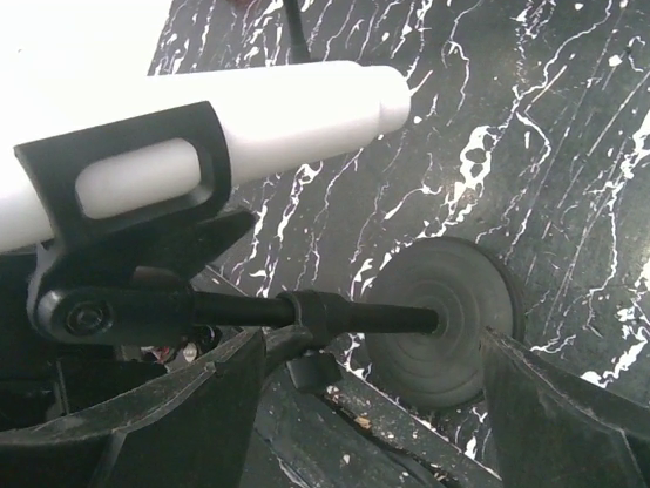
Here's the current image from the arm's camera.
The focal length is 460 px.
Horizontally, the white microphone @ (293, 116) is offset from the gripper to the left.
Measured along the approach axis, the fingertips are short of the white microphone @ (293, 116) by 0.040 m.
